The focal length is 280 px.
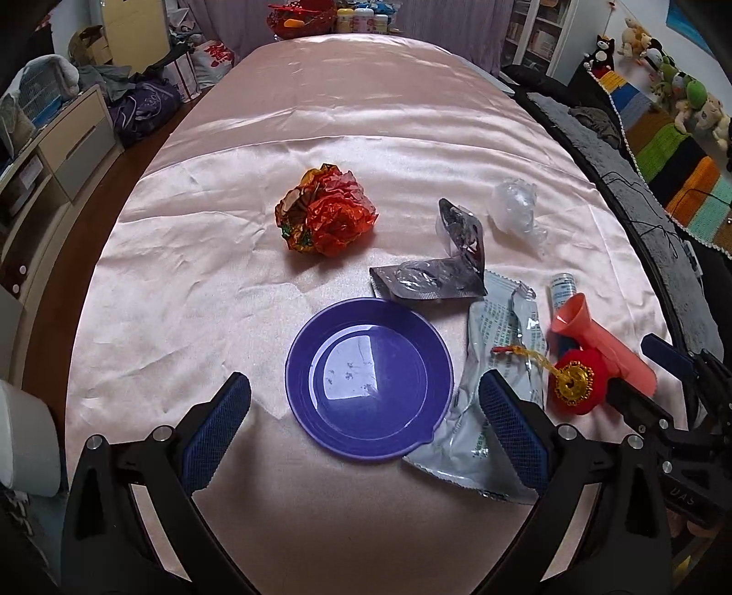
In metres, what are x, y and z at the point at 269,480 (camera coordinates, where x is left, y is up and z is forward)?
(0.046, -0.088, 0.107)

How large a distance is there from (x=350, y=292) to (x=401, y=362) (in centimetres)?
4.8

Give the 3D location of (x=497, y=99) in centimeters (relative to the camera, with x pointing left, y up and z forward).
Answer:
(-21.7, 32.5, 34.8)

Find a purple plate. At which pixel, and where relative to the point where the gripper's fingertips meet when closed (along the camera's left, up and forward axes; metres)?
[320,366], offset (0.023, -0.001, 0.006)

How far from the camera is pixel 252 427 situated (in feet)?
0.390

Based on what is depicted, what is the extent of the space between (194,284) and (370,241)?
116 millimetres

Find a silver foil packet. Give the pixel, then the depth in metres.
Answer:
[439,270], 0.150 metres

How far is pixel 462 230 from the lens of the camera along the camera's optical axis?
133 millimetres

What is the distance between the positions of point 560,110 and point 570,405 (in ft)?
4.886

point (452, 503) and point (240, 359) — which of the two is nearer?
point (452, 503)

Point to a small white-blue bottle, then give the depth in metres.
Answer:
[562,289], 0.153 metres

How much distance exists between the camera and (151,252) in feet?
0.534

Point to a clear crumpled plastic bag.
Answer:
(515, 206)

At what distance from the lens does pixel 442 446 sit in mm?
104

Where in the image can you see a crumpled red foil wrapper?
[325, 211]

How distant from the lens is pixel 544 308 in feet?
0.529

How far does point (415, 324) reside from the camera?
141 mm

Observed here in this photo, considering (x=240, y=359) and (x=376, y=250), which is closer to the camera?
(x=240, y=359)

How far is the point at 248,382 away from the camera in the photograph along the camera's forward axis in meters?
0.114

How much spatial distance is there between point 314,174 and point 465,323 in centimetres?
12.0

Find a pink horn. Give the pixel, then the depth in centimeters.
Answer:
(600, 343), 11.6 centimeters

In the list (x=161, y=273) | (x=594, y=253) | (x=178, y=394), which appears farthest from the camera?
(x=594, y=253)

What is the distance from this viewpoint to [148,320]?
0.457ft
